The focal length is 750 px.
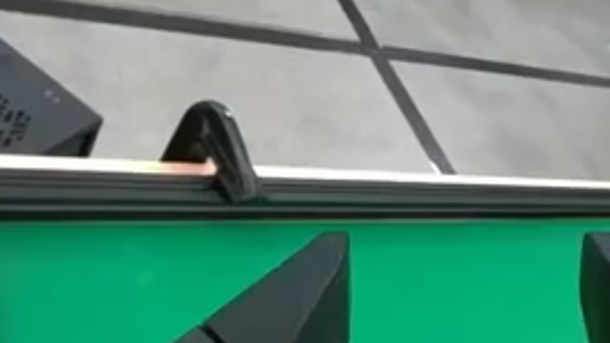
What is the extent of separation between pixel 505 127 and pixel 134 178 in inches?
81.91

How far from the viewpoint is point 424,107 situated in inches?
88.28

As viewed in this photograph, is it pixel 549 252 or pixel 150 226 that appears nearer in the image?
pixel 150 226

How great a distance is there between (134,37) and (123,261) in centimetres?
158.4

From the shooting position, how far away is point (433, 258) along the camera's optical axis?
0.507 meters

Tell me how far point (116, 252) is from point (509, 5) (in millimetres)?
2943

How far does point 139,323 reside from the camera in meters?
0.384

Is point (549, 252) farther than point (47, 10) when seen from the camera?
No

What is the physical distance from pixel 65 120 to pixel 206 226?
44.8 cm

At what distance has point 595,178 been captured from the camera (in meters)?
2.391

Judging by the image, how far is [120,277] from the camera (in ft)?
1.308

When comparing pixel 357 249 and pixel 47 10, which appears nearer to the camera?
pixel 357 249

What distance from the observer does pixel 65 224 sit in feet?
1.333

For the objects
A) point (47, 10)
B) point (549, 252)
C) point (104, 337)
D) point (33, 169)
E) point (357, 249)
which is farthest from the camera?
point (47, 10)

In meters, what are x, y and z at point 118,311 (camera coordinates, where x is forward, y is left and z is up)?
(0.385, 0.090, -0.069)

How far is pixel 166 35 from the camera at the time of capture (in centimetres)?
197.3

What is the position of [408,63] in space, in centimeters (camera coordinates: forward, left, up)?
(239.3, -34.0, 35.3)

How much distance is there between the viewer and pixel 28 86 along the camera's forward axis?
2.788 ft

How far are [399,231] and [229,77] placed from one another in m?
1.499

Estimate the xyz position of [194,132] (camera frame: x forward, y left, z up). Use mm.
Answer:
(475, 67, 25)

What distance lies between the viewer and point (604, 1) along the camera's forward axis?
3642 mm

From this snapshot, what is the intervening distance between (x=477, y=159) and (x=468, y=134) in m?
0.103

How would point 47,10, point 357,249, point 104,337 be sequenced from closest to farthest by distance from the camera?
point 104,337, point 357,249, point 47,10
